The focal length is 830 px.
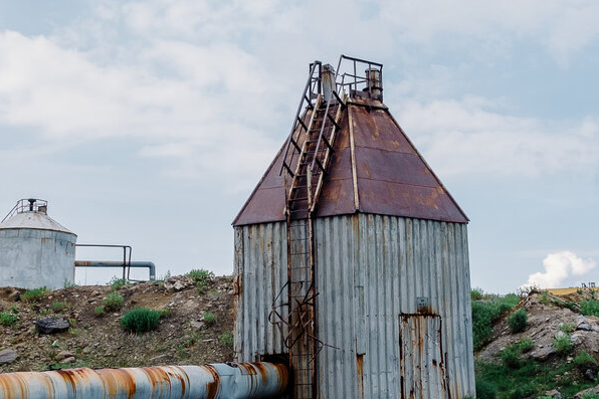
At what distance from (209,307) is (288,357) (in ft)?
40.7

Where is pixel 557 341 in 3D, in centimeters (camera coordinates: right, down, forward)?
(761, 420, 2367)

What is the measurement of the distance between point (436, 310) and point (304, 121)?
19.0 ft

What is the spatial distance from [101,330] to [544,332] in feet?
50.8

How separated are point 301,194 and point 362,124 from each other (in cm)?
257

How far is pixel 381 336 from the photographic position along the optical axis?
59.1 ft

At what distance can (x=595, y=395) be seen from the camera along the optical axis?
1836 cm

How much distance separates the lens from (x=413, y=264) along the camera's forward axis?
61.9ft

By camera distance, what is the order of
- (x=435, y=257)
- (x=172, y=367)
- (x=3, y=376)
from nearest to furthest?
1. (x=3, y=376)
2. (x=172, y=367)
3. (x=435, y=257)

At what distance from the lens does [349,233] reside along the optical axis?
719 inches

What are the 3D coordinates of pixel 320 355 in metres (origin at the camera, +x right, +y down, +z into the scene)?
(0.47, 3.47, 18.39)

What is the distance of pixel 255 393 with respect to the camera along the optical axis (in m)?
17.7

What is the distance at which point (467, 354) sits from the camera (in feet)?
64.6

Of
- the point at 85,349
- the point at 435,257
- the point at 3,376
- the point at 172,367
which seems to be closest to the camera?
the point at 3,376

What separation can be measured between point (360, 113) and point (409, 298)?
5.10 meters

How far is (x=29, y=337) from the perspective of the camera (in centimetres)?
2966

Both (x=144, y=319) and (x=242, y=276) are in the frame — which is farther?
(x=144, y=319)

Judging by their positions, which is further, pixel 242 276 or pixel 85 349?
pixel 85 349

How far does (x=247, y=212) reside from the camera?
20.4 metres

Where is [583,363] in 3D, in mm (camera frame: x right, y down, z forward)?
(7907, 4580, 22228)

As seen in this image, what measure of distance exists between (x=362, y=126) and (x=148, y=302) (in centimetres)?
1478

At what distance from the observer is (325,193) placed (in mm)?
19074
